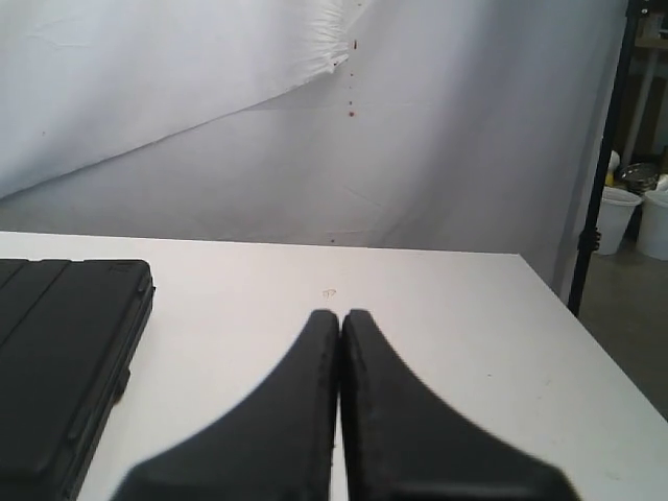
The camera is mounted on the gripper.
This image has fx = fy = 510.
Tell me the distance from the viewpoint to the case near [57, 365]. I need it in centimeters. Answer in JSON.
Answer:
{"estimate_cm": 35.8}
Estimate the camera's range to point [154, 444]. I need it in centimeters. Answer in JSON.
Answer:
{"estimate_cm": 37.6}
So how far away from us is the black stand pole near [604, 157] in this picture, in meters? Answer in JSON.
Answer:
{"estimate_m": 0.955}
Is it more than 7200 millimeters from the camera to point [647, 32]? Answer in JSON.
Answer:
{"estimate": false}
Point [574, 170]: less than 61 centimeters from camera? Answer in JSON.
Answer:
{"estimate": false}
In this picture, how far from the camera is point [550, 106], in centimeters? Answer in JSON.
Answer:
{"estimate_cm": 94.9}
